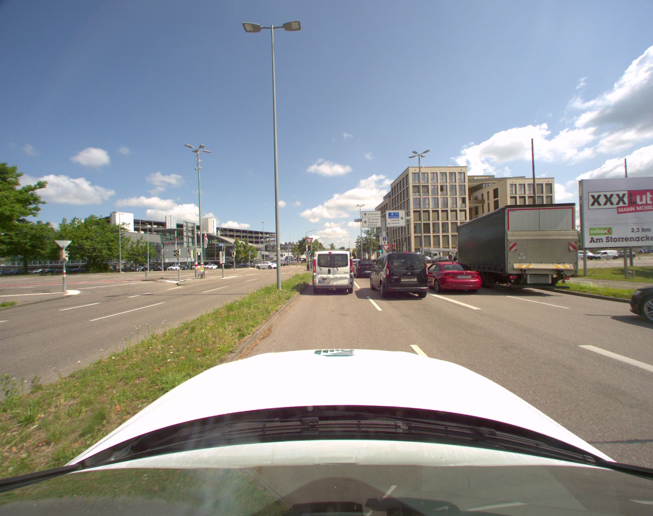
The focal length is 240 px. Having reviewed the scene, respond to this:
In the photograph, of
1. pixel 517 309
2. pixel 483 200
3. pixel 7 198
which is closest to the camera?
pixel 517 309

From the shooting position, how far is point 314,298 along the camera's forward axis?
9678 mm

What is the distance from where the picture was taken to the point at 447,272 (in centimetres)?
1064

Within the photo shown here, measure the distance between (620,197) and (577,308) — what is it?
13.9m

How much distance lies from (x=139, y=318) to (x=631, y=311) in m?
13.1

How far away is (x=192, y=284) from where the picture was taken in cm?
1815

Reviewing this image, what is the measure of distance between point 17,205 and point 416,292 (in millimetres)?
28442

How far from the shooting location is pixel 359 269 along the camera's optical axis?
2002 cm

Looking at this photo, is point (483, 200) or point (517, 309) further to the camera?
point (483, 200)

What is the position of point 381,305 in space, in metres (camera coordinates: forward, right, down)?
(8.06, 1.66, 1.61)

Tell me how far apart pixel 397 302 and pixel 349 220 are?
61.7 ft

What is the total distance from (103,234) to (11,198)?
1699 inches

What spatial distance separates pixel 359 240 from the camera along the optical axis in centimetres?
6902

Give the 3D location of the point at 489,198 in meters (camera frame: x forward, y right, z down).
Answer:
(78.06, 50.67, -18.25)

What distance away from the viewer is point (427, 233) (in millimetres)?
68404

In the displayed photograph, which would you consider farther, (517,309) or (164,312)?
(164,312)

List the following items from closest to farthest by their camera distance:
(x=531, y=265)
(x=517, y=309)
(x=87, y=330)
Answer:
(x=87, y=330), (x=517, y=309), (x=531, y=265)

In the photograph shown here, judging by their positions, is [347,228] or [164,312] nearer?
[164,312]

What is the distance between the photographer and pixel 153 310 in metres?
8.38

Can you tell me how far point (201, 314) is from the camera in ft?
21.7

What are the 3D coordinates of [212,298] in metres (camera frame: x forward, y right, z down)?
(10.81, -5.26, 1.82)

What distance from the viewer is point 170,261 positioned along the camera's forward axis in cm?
7028

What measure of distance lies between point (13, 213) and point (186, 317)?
22454mm
